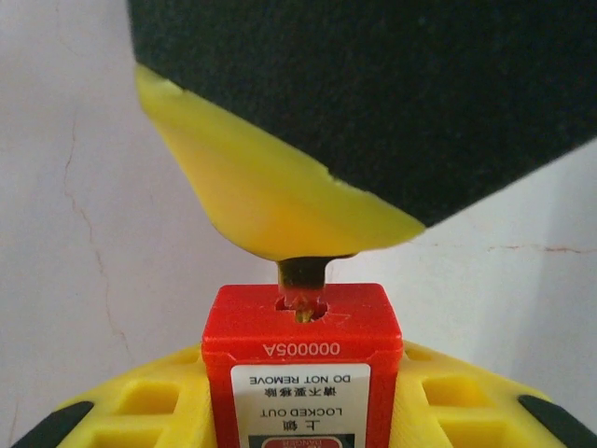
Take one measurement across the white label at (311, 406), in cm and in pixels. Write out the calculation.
Physical size ≈ 2.6 cm
Edge pixels: (235, 406), (367, 406)
Size in pixels = 367 - 235 = 132 px
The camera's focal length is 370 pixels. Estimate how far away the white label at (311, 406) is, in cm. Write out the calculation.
Depth = focal length * physical size / size in pixels = 370 * 2.6 / 132 = 7.3 cm
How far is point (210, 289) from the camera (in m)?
0.228
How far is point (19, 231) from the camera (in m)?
0.314
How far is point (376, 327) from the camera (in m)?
0.070
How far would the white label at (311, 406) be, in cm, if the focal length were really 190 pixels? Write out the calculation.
Depth = focal length * physical size / size in pixels = 190 * 2.6 / 132 = 3.7 cm
